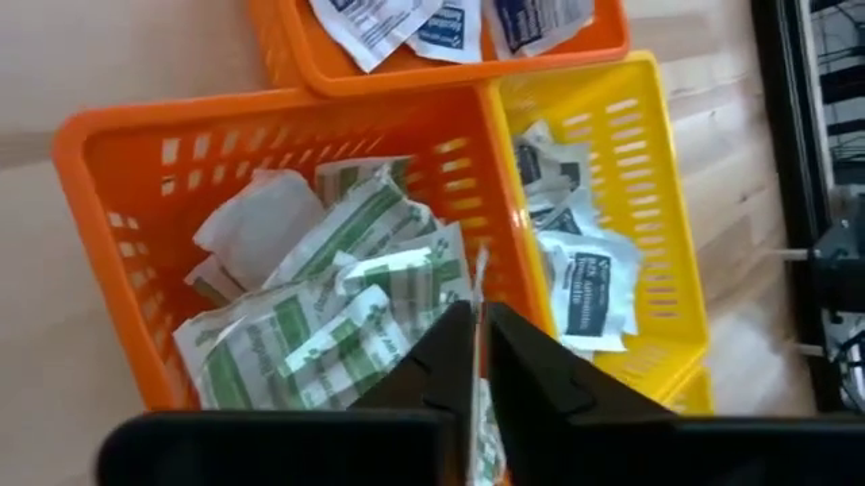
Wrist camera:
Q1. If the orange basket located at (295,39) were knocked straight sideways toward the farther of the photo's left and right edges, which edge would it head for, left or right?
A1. right

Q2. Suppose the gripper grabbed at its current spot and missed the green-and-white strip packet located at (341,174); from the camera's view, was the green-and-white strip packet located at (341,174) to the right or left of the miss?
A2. left

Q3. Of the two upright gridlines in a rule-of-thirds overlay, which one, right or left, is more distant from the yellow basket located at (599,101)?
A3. left

